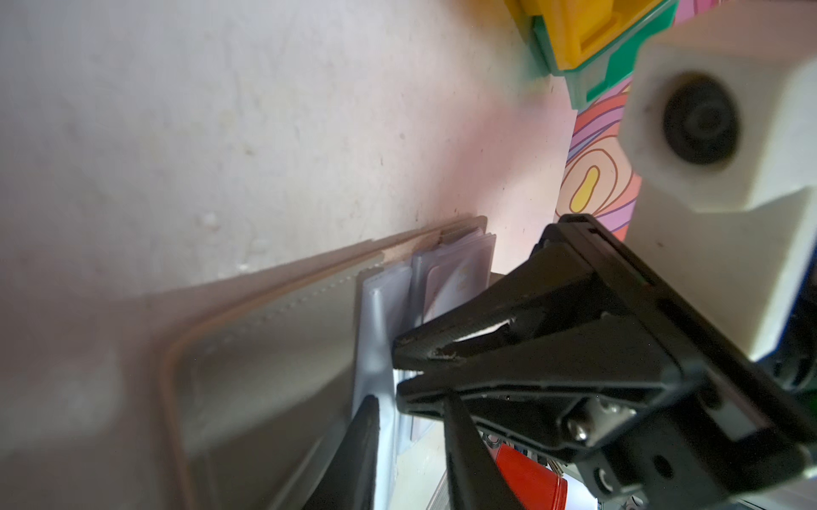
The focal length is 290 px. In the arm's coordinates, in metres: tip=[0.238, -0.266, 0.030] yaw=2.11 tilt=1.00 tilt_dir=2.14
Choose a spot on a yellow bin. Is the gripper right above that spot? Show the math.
Yellow bin: at (585, 24)
Going straight down, the gripper lands at: (402, 412)
Offset right in the image ≈ 0.121 m
Offset up in the image ≈ 0.118 m
Image right, in the arm's axes = (cos(yaw), sin(yaw)) = (cos(2.11), sin(2.11)) = (-0.513, 0.858)
Image up, in the arm's axes = (-sin(yaw), cos(yaw)) = (-0.858, -0.513)
Move = offset right × image right + offset up × image up = 0.121 × (-0.513, 0.858) + 0.118 × (-0.858, -0.513) = (-0.163, 0.043) m
New position = tip + move = (0.238, -0.266) + (-0.163, 0.043) = (0.075, -0.223) m
Distance to move = √((-0.163)² + 0.043²) = 0.169 m
Lined up (within 0.02 m)? 0.169 ≥ 0.02, so no
